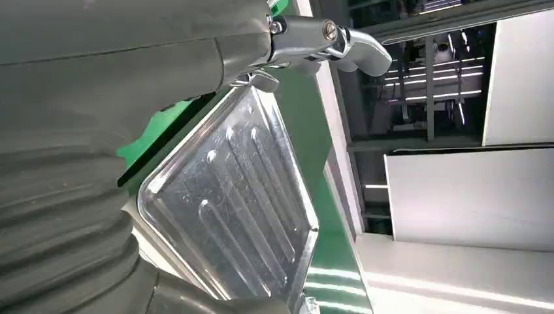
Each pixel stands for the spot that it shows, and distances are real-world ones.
Measured point to point, pixel (160, 257) and pixel (138, 180) are 0.06 m apart.
Along the optical axis, pixel (541, 80) is offset behind pixel (160, 257) by 1.58 m.
Between pixel (474, 224) and pixel (138, 180), the one more in the foreground is pixel (138, 180).
Of pixel (468, 211) and pixel (519, 150), the more distant from the viewpoint is pixel (468, 211).
Measured point to point, pixel (468, 211) and pixel (490, 127) are 0.73 m apart.
The photo places pixel (490, 127) at a depth of 2.02 m.
